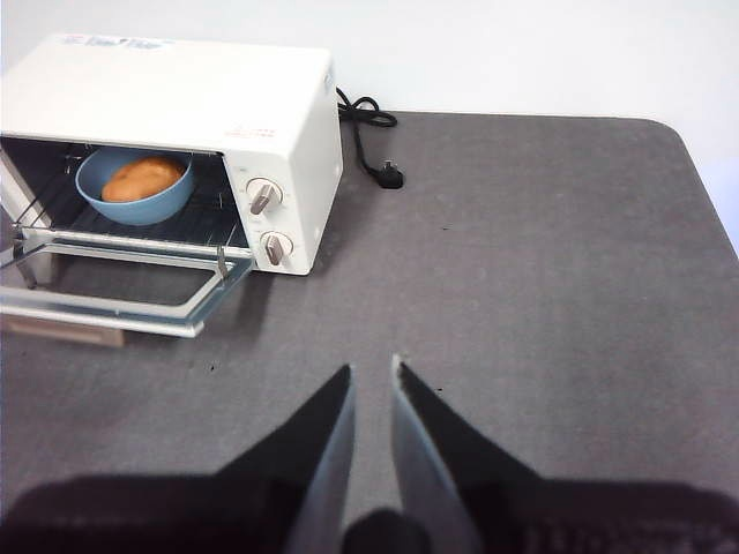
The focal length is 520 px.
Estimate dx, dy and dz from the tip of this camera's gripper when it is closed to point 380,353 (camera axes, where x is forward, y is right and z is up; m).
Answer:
(0.446, 0.002, -0.062)

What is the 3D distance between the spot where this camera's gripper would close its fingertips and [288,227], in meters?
0.443

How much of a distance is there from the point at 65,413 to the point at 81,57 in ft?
1.302

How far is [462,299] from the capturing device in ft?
2.059

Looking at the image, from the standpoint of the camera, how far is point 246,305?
2.040 ft

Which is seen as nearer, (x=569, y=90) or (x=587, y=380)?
(x=587, y=380)

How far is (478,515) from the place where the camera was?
0.215 ft

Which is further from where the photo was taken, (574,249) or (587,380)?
(574,249)

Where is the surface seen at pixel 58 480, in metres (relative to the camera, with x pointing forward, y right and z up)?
(0.491, -0.301, -0.194)

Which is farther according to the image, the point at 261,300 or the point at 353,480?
the point at 261,300

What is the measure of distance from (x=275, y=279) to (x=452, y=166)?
1.078 feet

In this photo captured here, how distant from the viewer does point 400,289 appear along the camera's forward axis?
0.639 meters

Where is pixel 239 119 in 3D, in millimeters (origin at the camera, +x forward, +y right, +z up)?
(516, -137, 154)

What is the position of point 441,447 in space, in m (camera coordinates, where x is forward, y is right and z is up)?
(0.088, 0.011, -0.029)

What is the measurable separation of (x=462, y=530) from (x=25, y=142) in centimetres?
64.3

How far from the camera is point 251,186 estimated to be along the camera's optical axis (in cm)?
51.7

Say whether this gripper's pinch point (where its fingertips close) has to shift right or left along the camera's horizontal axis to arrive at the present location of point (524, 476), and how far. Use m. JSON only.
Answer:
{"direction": "right", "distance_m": 0.023}

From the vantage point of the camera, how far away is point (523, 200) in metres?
0.742

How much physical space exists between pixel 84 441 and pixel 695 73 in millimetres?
957

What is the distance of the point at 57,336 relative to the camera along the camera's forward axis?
23.36 inches

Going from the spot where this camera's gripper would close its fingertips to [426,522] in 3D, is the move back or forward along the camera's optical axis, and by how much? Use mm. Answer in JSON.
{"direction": "back", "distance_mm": 41}

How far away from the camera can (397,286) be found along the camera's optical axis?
2.105ft

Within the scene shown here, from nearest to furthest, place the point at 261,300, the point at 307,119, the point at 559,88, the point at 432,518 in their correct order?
the point at 432,518 → the point at 307,119 → the point at 261,300 → the point at 559,88

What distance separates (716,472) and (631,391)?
0.332 ft

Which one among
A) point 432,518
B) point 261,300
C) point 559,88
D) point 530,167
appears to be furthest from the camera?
point 559,88

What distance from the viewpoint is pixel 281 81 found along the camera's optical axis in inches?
22.21

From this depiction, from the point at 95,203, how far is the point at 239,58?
0.228 meters
